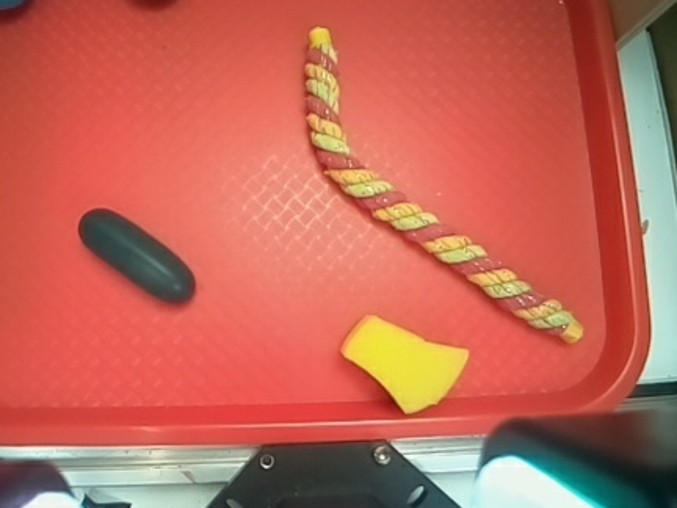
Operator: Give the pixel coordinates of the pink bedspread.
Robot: no pink bedspread in this image
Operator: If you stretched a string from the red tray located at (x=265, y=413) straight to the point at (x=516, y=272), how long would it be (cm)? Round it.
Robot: 16 cm
